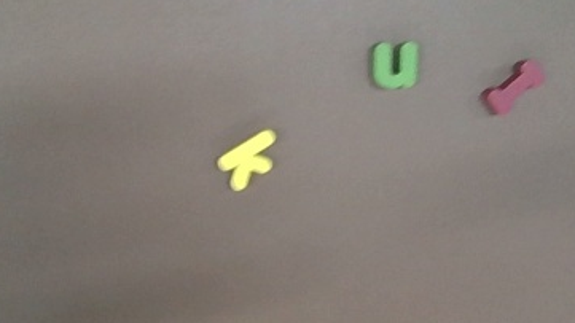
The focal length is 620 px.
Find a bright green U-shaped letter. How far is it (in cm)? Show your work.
Location: (392, 66)
Opposite edges: (371, 65), (418, 65)
Size in the image = 418 - 371 = 47 px
Real size ≈ 2.5 cm
Distance from the camera = focal length × real size / size in the image = 620 × 2.5 / 47 = 33.0 cm
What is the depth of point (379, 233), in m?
0.38
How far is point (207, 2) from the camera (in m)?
0.32
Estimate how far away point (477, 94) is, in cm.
35.3
